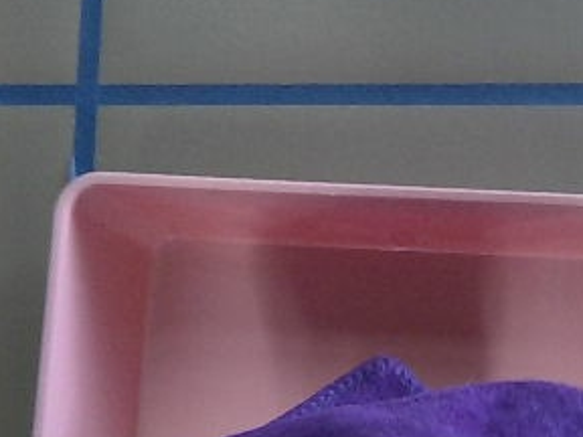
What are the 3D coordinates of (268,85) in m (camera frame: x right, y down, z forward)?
(-0.010, -0.061, 0.432)

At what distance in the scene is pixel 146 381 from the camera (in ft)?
1.357

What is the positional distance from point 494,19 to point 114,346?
0.729ft

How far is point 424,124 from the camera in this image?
16.62 inches

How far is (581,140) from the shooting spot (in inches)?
16.33

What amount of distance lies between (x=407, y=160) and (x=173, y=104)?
0.110 metres

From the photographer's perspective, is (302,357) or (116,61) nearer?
(302,357)

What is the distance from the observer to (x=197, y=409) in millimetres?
410

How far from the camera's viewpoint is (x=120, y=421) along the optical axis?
39.2 cm

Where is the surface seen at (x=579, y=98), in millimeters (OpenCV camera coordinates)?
(131, -55, 417)

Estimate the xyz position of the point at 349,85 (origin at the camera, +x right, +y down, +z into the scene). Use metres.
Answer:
(0.026, -0.061, 0.428)

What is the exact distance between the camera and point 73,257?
0.333m

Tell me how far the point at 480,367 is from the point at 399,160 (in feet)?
0.324

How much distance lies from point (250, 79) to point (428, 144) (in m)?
0.087

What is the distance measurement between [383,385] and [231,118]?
0.500ft

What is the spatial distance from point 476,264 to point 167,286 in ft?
0.448

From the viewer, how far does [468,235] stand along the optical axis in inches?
14.95

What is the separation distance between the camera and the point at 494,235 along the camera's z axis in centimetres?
37.7

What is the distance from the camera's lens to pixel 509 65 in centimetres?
42.2
